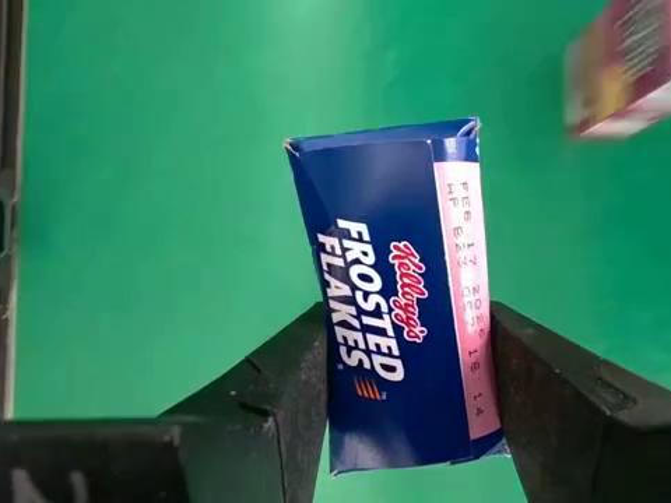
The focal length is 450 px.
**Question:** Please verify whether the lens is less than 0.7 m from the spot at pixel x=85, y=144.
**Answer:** Yes.

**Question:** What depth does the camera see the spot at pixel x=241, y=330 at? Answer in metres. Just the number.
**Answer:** 0.330

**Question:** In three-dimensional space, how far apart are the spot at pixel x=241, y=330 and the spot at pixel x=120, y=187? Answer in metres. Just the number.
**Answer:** 0.132

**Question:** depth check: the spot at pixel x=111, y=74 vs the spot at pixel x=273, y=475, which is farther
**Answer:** spot at pixel x=111, y=74

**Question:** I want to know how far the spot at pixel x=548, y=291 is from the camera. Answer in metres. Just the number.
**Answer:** 0.324

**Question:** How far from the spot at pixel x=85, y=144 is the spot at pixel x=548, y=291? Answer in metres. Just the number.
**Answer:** 0.349

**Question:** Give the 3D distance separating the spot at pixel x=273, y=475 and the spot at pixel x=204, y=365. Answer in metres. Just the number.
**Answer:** 0.283

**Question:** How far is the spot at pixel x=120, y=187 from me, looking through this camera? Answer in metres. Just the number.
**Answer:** 0.337

